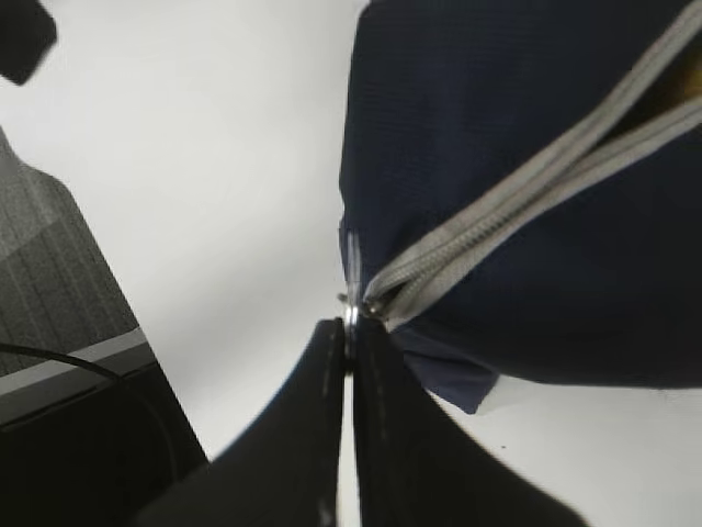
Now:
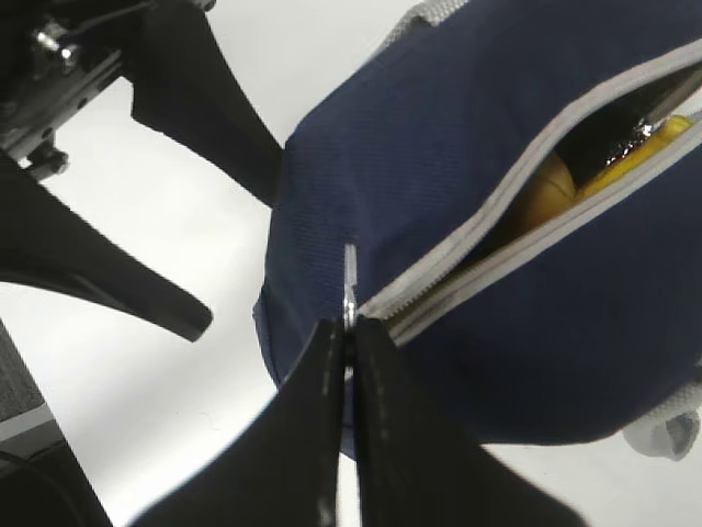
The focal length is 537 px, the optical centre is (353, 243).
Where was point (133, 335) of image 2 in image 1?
[221, 247]
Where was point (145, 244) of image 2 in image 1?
[233, 153]
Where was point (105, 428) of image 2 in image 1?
[194, 340]
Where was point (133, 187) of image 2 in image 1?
[220, 92]
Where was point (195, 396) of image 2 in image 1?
[284, 313]
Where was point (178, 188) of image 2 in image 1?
[266, 93]
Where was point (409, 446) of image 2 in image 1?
on the gripper
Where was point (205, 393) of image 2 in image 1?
[294, 310]
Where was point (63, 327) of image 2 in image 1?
[152, 237]
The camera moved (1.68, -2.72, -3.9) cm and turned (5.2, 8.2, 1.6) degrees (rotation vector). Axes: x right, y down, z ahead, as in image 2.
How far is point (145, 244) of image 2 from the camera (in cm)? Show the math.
Same point in image 1: (233, 153)
Lens distortion: small
With the camera's turn undone = (233, 153) rotated by (-5.2, -8.2, -1.6) degrees = (149, 204)
Disparity in y = 204 − 244 = -40 px
Pixels from centre = 204 − 243 = -39 px
Depth = (focal length × move down − pixels from centre × move ahead) / disparity = (537 × (-2.72) − (-39) × (-3.9)) / (-40) = (-1460.64 − 152.1) / (-40) = -1612.74 / (-40) = 40.3 cm
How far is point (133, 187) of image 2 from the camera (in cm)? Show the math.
Same point in image 1: (220, 92)
Lens distortion: small
With the camera's turn undone = (220, 92) rotated by (-5.2, -8.2, -1.6) degrees = (135, 143)
Disparity in y = 143 − 187 = -44 px
Pixels from centre = 143 − 243 = -100 px
Depth = (focal length × move down − pixels from centre × move ahead) / disparity = (537 × (-2.72) − (-100) × (-3.9)) / (-44) = (-1460.64 − 390) / (-44) = -1850.64 / (-44) = 42.1 cm
